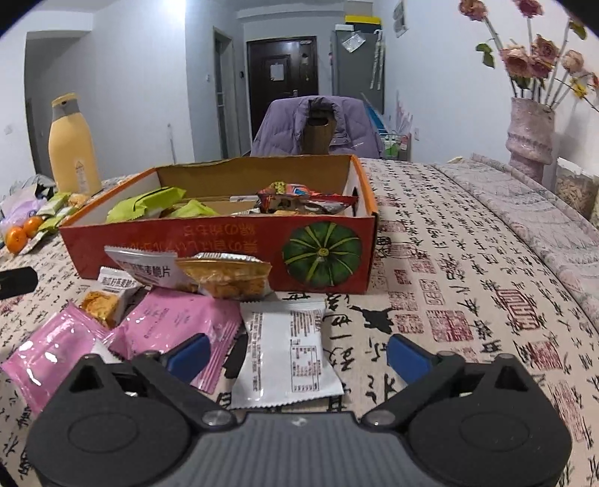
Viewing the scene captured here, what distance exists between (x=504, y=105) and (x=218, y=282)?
42.62 inches

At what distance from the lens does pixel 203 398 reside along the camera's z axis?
0.206ft

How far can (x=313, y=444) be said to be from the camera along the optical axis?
0.05 metres

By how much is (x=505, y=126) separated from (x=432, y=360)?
1041 mm

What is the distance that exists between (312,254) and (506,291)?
7.70 inches

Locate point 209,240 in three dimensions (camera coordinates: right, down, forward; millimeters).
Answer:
(-70, -23, 208)

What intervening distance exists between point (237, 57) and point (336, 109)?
3684mm

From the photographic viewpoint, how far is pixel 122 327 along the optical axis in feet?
0.55

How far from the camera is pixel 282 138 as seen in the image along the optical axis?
114.2cm

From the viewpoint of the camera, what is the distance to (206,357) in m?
0.12

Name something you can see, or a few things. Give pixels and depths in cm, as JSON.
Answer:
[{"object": "tablecloth", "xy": [468, 284], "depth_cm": 23.0}]

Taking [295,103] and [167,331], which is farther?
[295,103]

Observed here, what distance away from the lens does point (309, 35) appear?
10.931ft

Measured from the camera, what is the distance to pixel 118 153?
8.246 feet

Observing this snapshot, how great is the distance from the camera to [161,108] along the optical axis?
7.432 ft

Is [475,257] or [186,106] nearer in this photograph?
[475,257]

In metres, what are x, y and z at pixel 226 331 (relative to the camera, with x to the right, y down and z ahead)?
(-0.050, 0.042, 0.184)
